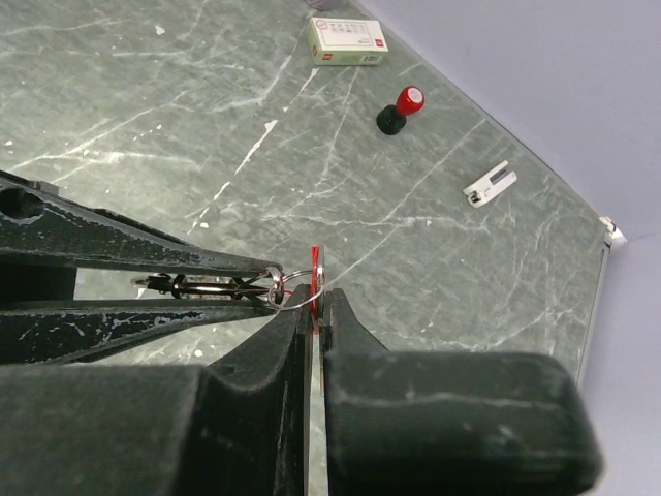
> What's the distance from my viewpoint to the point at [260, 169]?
Around 51.2 centimeters.
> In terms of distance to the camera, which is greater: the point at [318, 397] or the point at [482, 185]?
The point at [482, 185].
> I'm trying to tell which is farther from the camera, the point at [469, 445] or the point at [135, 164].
The point at [135, 164].
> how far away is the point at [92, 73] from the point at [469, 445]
Around 55.8 centimeters.
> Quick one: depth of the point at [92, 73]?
Around 45.8 centimeters.
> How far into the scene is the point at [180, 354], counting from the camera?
Around 42.0 centimeters.
